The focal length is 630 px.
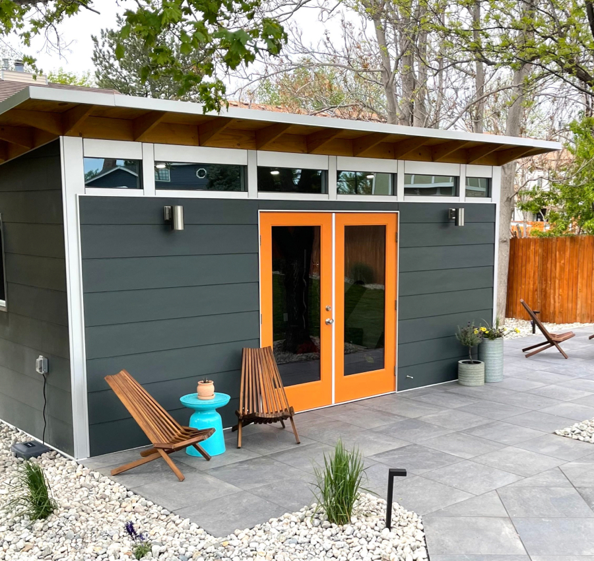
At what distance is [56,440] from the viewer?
5395mm

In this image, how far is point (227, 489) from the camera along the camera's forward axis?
445cm

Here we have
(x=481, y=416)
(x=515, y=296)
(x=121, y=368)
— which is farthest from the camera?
(x=515, y=296)

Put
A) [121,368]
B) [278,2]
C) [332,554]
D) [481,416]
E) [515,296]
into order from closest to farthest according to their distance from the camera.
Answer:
[332,554], [121,368], [481,416], [278,2], [515,296]

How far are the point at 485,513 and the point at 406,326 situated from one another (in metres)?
3.44

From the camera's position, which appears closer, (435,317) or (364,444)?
(364,444)

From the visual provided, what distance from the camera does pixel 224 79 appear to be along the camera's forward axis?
11867mm

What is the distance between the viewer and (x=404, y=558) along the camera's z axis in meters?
3.45

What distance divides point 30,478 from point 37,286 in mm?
1966

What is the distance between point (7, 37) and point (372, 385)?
7552mm

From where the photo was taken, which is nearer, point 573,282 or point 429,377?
point 429,377

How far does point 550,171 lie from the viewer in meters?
14.0

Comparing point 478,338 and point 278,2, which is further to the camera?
point 278,2

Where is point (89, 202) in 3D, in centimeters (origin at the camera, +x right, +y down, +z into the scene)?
(-164, -62, 502)

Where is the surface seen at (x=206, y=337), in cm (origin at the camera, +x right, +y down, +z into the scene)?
(-82, 52, 575)

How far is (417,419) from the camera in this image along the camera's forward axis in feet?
20.3

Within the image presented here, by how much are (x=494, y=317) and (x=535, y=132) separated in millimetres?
11658

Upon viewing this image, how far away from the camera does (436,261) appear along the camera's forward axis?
24.7 ft

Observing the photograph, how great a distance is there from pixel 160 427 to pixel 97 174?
2.06m

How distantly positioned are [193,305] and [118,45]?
7.47 ft

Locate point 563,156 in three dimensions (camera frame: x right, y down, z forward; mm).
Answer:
(7889, -3657, 18750)

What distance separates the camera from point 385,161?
22.8 feet

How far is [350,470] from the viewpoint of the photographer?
4055mm
